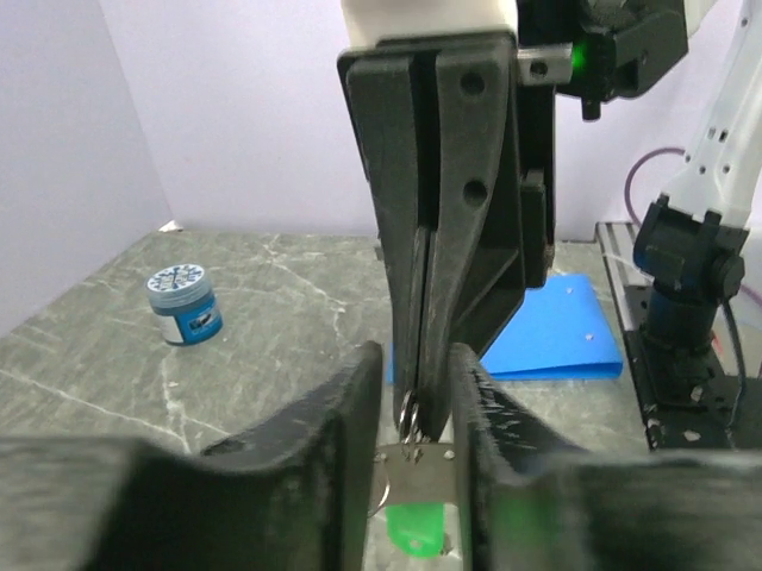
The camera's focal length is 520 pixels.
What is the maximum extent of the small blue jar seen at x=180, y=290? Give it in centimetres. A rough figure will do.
Around 9 cm, longest side.
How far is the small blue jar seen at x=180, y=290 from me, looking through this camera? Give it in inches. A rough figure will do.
21 in, roughly.
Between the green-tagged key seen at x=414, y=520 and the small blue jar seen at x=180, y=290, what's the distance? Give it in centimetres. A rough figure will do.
They're about 47 cm apart.
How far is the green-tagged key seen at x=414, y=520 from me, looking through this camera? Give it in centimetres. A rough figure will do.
I'd say 16 cm.
